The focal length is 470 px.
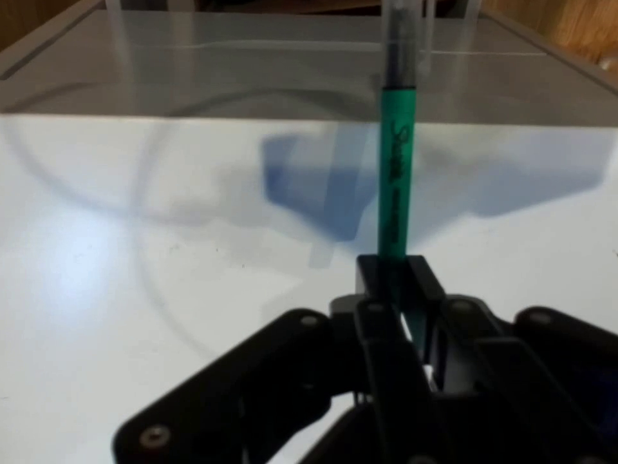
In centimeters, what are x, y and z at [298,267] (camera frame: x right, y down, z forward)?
(-0.5, 1.6, 21.1)

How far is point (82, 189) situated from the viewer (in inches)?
7.07

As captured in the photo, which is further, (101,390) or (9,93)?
(101,390)

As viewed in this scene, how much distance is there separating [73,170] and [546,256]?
205 mm

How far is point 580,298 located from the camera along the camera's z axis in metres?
0.237

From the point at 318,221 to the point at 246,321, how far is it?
0.218ft

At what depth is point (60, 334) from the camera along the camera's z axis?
22.4 cm

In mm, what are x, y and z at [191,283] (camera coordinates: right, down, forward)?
(-53, 23, 211)

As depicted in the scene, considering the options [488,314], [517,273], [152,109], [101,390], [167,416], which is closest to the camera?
[167,416]

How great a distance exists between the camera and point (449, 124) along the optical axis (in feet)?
0.579

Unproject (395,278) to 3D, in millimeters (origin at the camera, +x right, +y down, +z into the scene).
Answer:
(29, 16, 161)

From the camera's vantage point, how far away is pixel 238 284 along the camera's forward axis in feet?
0.701

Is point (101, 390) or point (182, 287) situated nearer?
point (182, 287)

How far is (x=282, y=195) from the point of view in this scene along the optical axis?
7.40 inches

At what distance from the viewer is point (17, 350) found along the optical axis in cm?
22.8

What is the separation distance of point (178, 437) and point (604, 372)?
90mm

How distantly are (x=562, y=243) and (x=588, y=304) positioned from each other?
4.8 cm

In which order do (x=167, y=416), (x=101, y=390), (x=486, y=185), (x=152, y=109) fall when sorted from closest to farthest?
(x=167, y=416)
(x=152, y=109)
(x=486, y=185)
(x=101, y=390)

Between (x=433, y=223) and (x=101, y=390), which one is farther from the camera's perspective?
(x=101, y=390)

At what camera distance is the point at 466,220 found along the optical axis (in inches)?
7.99

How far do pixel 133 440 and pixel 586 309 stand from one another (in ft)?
0.774

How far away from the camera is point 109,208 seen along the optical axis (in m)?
0.185

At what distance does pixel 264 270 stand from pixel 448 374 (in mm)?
105
